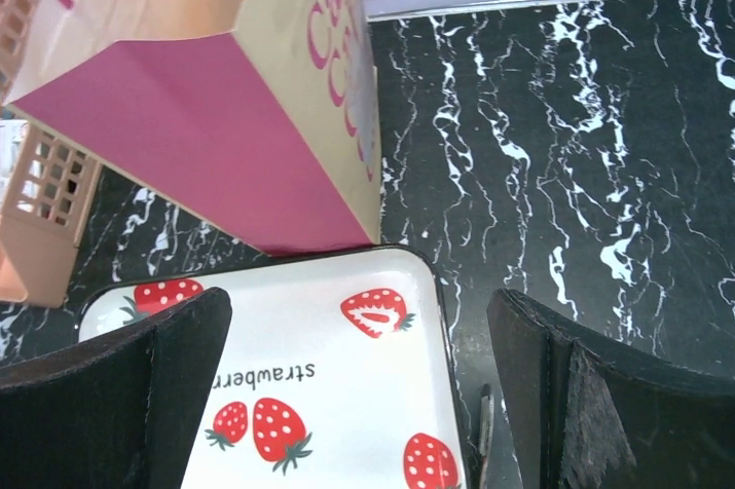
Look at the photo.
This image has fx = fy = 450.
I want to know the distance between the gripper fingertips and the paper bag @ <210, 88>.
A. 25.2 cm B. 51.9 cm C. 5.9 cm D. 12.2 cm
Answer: D.
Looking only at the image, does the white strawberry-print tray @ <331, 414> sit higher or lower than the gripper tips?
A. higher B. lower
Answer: B.
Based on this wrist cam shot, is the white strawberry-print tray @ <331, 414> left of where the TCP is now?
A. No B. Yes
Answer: B.
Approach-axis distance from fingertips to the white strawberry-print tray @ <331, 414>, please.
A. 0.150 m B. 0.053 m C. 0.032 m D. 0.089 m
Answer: B.
